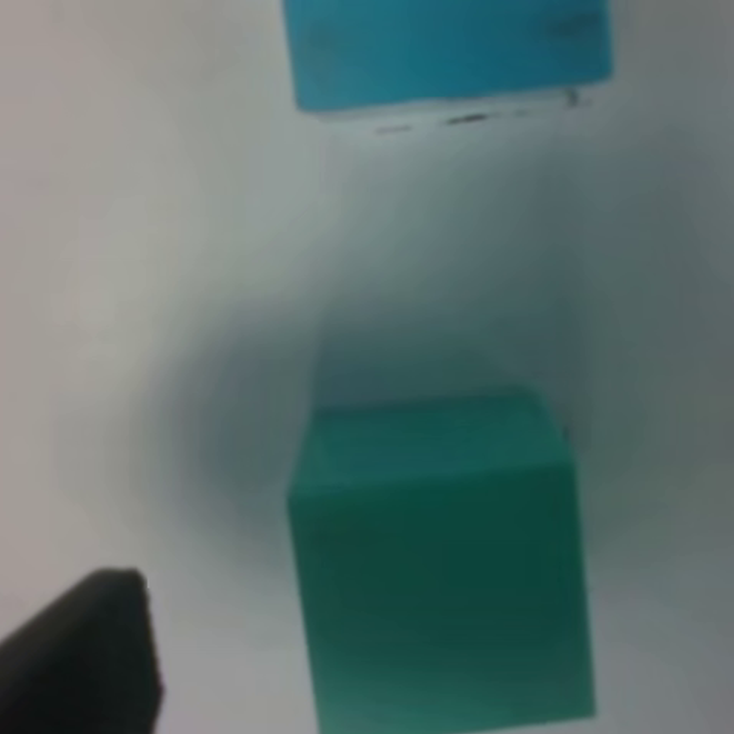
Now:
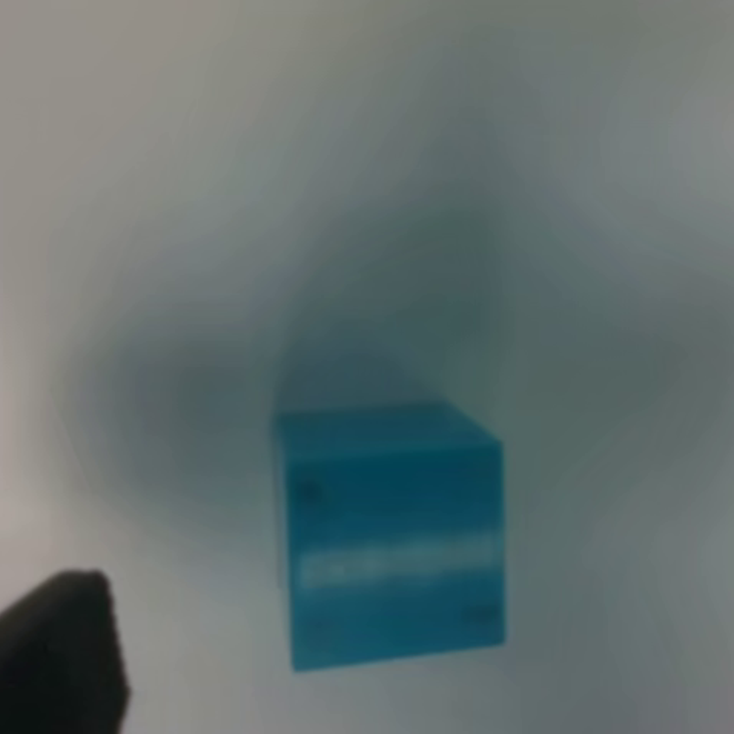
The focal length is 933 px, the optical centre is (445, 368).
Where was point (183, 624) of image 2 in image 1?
[176, 99]
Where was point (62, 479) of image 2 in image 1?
out of view
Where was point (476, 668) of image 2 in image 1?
[592, 179]
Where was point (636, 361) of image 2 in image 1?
out of view
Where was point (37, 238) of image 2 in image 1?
out of view
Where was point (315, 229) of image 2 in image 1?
out of view
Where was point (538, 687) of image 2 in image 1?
[685, 208]
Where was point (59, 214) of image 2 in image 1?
out of view
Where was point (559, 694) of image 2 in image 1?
[718, 220]
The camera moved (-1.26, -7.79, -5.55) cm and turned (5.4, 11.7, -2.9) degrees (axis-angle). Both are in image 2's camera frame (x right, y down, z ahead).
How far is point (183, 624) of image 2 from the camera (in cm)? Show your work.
Match in image 1: (176, 99)
Lens distortion: small
Corrected for the turn = (176, 99) rotated by (-5.4, -11.7, 2.9) degrees = (-24, 155)
Parallax in y = 155 - 624 = -469 px
Pixels from centre = 155 - 368 = -213 px
Depth = (focal length * move down - pixels from centre * move ahead) / parallax = (933 * (-7.79) - (-213) * (-5.55)) / (-469) = (-7268.07 - 1182.15) / (-469) = -8450.22 / (-469) = 18.0 cm
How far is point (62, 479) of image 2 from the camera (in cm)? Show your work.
Match in image 1: out of view, so can't triangulate
Depth by eye: about 17.4 cm
